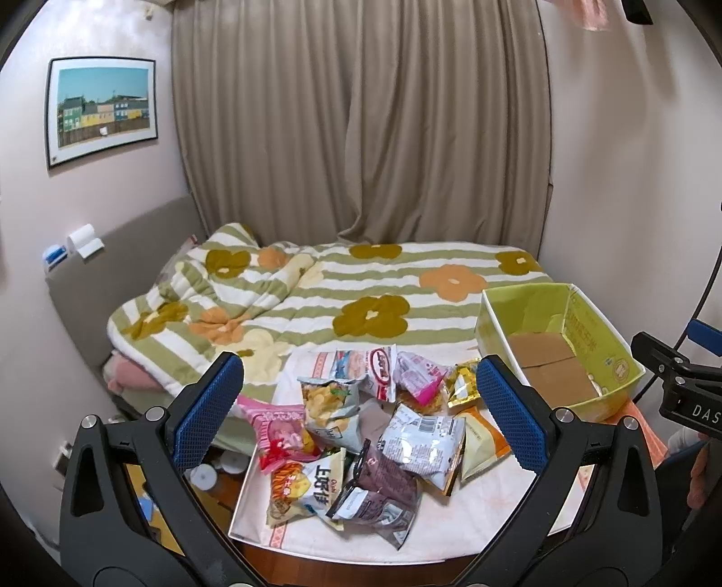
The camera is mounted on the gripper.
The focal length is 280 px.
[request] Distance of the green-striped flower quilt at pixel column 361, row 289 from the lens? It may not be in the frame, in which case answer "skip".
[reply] Close to 115 cm.
